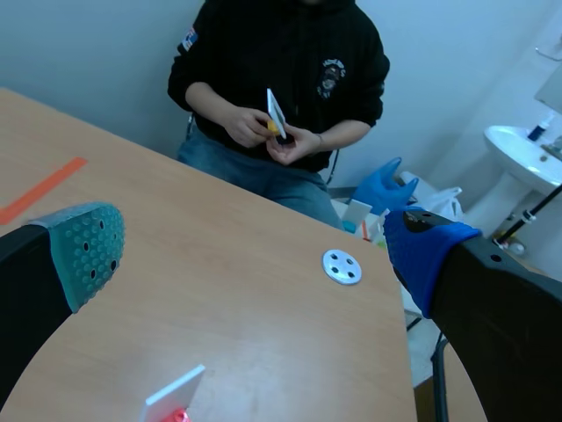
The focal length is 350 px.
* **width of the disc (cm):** 7.6
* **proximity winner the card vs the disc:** card
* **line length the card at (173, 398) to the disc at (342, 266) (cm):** 36.3
